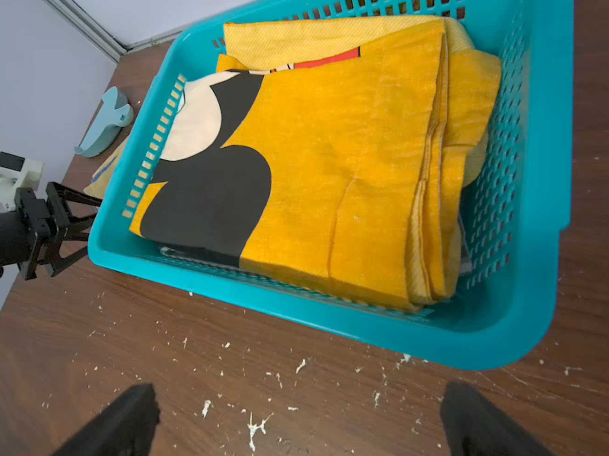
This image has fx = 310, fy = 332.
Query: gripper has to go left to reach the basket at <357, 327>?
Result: No.
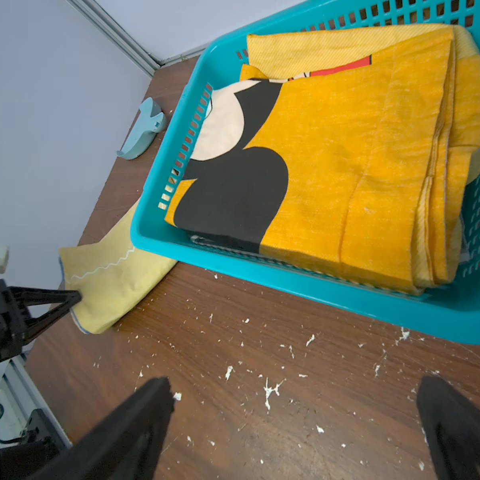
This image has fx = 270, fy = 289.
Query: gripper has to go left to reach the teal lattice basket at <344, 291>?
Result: No.
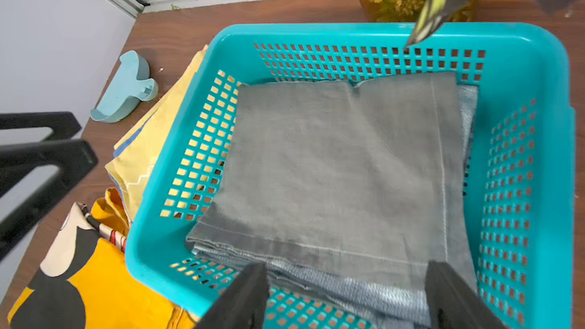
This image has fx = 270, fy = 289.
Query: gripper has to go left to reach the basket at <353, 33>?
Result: No.
